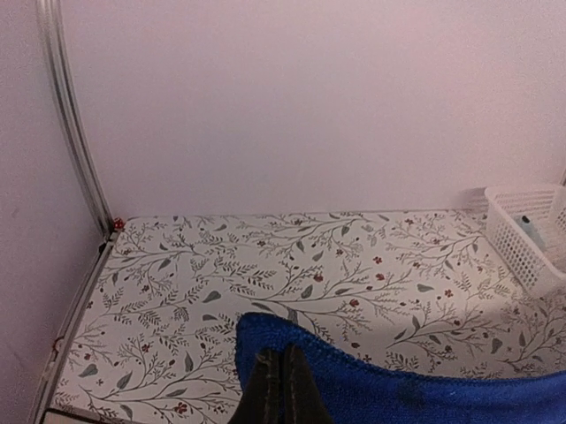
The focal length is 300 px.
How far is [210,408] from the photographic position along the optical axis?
12.10 inches

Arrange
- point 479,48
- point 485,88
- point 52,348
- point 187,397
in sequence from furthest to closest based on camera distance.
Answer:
point 485,88
point 479,48
point 52,348
point 187,397

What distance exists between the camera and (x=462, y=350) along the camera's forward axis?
0.356m

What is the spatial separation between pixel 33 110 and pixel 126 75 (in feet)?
0.571

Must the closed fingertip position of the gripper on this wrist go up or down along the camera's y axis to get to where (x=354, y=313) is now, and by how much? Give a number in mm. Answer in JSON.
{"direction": "down", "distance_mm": 107}

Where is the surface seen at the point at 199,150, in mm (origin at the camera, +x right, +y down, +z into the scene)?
(-148, -105, 534)

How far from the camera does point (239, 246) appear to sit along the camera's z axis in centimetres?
54.4

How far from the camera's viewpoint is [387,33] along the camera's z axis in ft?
1.375

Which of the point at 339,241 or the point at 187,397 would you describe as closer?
the point at 187,397

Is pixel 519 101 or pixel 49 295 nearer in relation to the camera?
pixel 49 295

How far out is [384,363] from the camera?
14.00 inches

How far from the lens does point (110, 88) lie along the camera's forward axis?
450 mm

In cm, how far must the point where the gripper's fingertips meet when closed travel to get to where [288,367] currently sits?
1.6

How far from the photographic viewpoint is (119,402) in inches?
11.69

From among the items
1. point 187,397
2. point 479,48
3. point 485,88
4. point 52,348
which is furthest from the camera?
point 485,88

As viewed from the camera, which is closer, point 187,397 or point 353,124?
point 187,397

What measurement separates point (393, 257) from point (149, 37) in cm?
56.9

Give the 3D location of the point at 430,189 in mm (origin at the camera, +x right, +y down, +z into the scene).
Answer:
(327, -40, 603)

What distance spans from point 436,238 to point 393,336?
0.260 m

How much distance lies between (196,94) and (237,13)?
0.496 feet

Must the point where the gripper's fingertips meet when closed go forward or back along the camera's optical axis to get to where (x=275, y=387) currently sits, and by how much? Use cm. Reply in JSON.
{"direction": "back", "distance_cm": 2.4}

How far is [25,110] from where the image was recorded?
34.3 cm

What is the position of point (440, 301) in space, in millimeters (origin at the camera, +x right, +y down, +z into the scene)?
(264, 155, 432)

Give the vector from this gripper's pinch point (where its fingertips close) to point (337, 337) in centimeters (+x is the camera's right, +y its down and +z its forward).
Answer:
(8.0, 13.1, 29.9)

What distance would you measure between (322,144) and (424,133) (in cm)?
20.6

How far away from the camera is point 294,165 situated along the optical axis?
563mm

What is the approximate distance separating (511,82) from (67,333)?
3.094 ft
